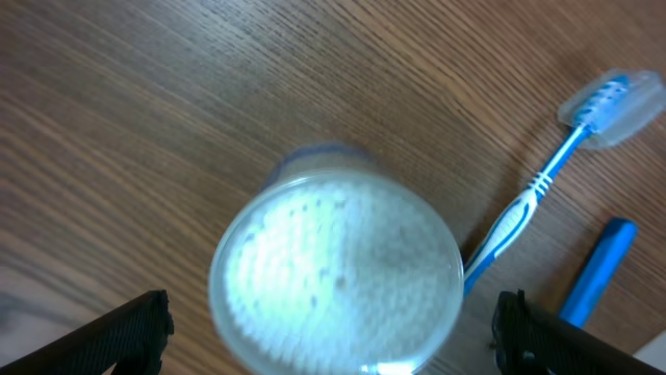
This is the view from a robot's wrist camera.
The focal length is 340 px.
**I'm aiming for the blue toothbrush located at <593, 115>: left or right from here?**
From the hand's current position, the blue toothbrush located at <593, 115> is to the right.

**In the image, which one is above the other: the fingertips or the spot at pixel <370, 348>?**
In the image, the fingertips are above the spot at pixel <370, 348>.

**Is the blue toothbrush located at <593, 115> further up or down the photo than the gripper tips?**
In the photo, the blue toothbrush located at <593, 115> appears further up.

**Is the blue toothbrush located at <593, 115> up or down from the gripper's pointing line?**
In the gripper's own frame, pointing straight at the blue toothbrush located at <593, 115> requires the gripper to move up.

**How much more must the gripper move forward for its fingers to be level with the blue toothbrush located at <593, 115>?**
The approach-axis offset between the TCP and the blue toothbrush located at <593, 115> is 8.8 centimeters.

